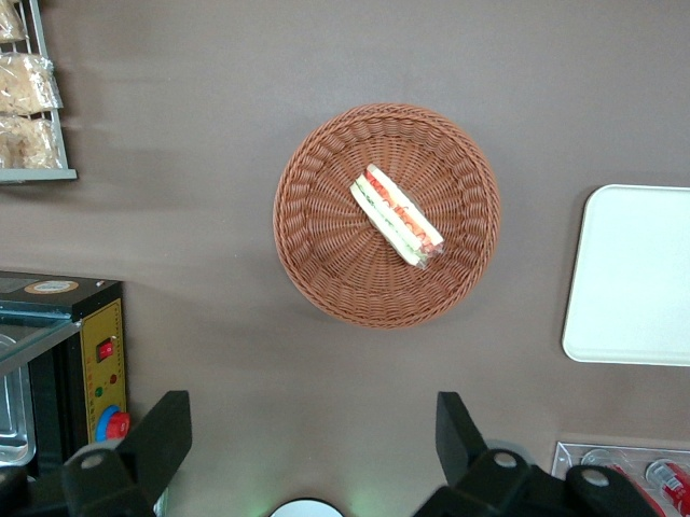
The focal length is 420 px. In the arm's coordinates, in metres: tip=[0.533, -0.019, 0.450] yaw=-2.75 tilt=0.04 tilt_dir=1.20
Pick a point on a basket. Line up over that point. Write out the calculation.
Basket: pixel (336, 257)
Spot straight below the gripper: (346, 240)
Offset right in the picture ≈ -0.015 m
Offset up in the picture ≈ -0.025 m
Picture right, in the arm's axes = (cos(yaw), sin(yaw)) = (cos(-2.75), sin(-2.75)) = (-0.924, -0.382)
Picture up, in the arm's axes = (-sin(yaw), cos(yaw)) = (0.382, -0.924)
Move = offset right · picture right + offset up · picture up = -0.015 · (-0.924, -0.382) + (-0.025) · (0.382, -0.924) = (0.004, 0.029) m
Target = tip + move = (0.533, -0.019) + (0.004, 0.029) = (0.537, 0.010) m
Length of the move = √(0.004² + 0.029²) = 0.029 m
Lined up already (within 0.02 m)? 0.029 ≥ 0.02, so no
